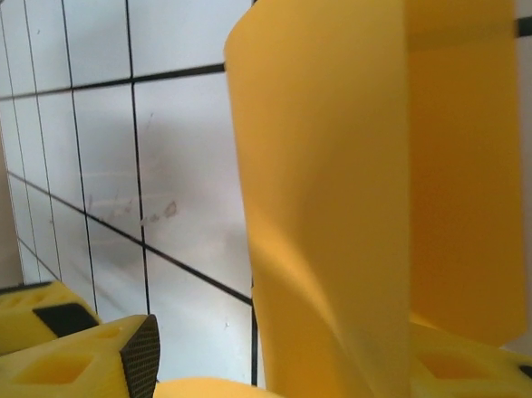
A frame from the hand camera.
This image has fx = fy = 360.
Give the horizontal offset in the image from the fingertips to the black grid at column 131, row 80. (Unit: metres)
0.067 metres left

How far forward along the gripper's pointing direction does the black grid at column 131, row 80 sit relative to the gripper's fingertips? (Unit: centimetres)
14.6 centimetres

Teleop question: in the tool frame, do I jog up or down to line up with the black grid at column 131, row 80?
up

